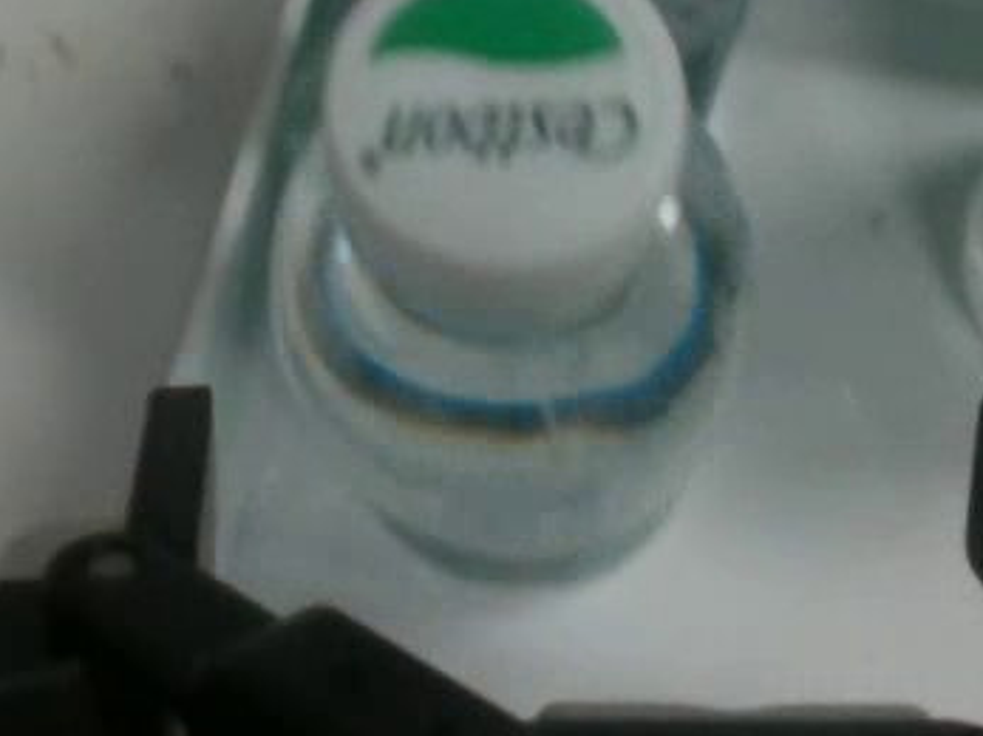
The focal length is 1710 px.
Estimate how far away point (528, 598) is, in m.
0.309
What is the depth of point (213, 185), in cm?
34.1
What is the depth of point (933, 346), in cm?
31.5
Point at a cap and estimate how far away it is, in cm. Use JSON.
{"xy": [505, 97], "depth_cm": 14.9}
